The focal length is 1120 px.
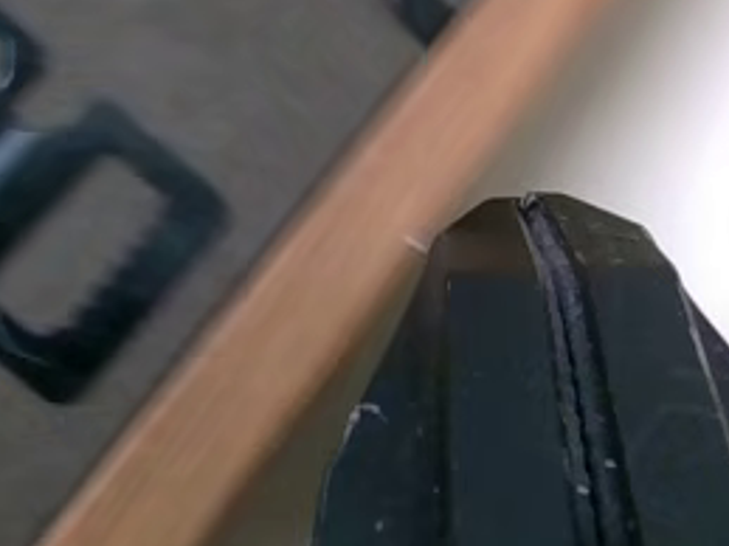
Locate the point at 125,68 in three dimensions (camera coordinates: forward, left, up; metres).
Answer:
(0.101, 0.022, 0.019)

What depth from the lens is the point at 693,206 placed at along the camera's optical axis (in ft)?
0.371

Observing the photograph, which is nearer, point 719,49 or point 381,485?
point 381,485

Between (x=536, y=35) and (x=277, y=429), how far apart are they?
0.146ft

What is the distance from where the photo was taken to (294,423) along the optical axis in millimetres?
94

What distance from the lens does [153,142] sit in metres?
0.100

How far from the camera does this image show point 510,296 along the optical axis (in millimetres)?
74

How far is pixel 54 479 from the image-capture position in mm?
93

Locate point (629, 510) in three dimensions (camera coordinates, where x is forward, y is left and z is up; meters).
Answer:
(0.062, -0.015, -0.013)

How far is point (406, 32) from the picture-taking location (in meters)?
0.105

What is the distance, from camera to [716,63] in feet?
0.382

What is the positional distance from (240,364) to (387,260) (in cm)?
1.5

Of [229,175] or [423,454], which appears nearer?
[423,454]

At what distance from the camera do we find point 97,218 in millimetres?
97

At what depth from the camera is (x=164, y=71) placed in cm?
10.1

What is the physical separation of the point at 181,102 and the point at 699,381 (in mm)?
54

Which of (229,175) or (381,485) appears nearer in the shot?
(381,485)

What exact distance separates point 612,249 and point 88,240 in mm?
45

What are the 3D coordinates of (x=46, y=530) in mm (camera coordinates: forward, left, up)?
(92, 25, -20)

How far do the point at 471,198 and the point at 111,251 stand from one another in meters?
0.031
